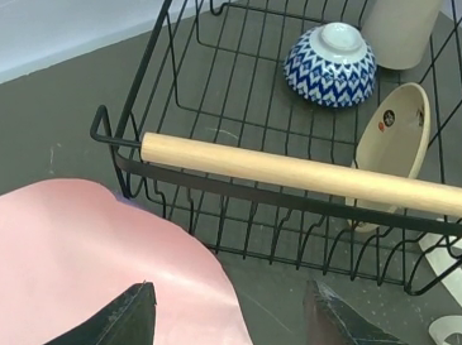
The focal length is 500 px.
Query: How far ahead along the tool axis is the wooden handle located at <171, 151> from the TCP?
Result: 0.156 m
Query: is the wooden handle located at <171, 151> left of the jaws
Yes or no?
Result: yes
